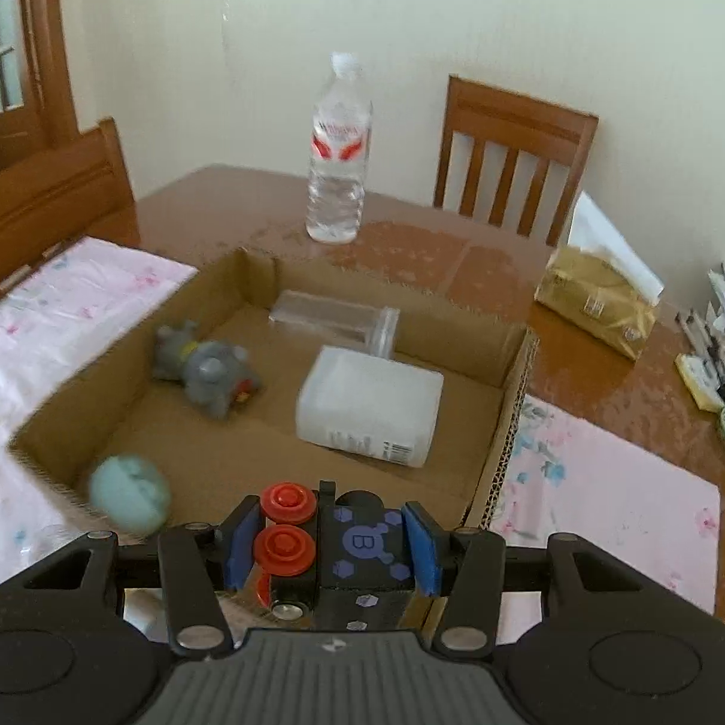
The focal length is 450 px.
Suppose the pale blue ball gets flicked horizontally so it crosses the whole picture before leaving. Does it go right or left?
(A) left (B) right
B
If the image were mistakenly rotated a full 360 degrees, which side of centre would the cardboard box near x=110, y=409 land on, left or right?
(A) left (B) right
A
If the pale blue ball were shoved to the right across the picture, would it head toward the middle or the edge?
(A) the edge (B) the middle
B
